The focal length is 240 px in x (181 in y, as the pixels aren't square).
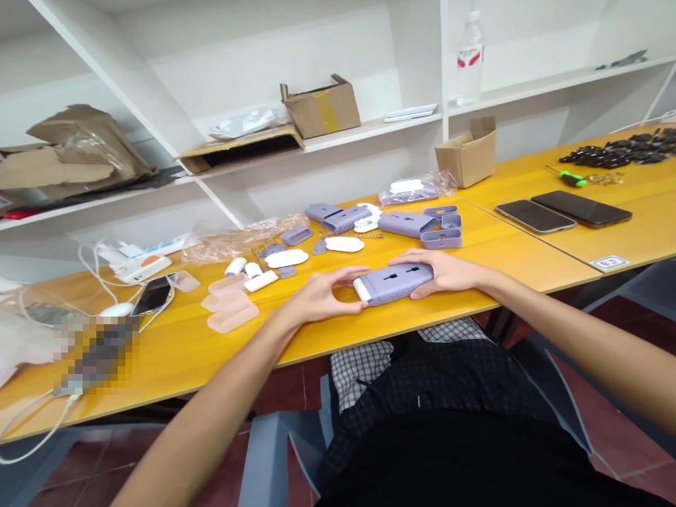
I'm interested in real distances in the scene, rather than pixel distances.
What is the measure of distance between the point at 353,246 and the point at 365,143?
0.680 m

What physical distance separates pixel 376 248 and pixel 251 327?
31.5 centimetres

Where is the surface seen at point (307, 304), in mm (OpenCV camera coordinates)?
(-42, 100, 368)

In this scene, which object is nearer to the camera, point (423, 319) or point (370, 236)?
point (423, 319)

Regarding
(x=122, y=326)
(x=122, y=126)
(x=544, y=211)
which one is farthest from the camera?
(x=122, y=126)

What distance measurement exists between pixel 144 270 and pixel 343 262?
1.793 feet

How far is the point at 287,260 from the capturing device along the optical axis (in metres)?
0.576

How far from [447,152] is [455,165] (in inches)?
1.90

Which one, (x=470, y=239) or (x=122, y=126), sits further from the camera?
(x=122, y=126)

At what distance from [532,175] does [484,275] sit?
0.571 m

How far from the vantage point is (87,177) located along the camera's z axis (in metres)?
0.678

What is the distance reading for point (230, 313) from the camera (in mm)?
452

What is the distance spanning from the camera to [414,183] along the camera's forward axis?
0.673 meters

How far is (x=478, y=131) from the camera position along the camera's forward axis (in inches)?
25.52

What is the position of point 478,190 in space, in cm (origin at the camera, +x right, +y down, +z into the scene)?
(38.9, -23.2, 63.7)

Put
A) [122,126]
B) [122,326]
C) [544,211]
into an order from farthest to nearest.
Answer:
[122,126]
[122,326]
[544,211]

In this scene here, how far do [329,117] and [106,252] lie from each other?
848 millimetres

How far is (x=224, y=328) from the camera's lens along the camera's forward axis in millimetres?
437

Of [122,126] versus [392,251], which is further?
[122,126]

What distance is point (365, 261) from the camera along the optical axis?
528mm

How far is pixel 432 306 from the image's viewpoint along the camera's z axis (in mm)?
365

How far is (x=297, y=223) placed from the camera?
2.326 feet

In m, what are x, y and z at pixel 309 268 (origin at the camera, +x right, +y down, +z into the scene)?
(-0.065, 0.047, 0.589)
